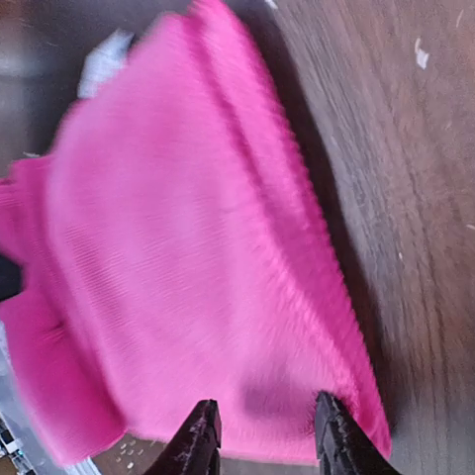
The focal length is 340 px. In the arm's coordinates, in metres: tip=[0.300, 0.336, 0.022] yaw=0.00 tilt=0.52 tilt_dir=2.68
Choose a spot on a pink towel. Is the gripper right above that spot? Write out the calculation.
Pink towel: pixel (166, 235)
Going straight down, the gripper lands at: (275, 406)
Error right in the picture ≈ -0.039 m
Error up in the picture ≈ 0.052 m
Picture right, in the arm's axes = (cos(yaw), sin(yaw)) = (cos(0.00), sin(0.00)) = (1.000, 0.000)
Picture up, in the arm's axes = (-sin(yaw), cos(yaw)) = (0.000, 1.000)
Move = error right · picture right + error up · picture up = -0.039 · (1.000, 0.000) + 0.052 · (0.000, 1.000) = (-0.039, 0.052) m
Goal = tip + move = (0.300, 0.336) + (-0.039, 0.052) = (0.261, 0.388) m
Distance to move = √((-0.039)² + 0.052²) = 0.065 m
Lined up (within 0.02 m)? 0.065 ≥ 0.02, so no
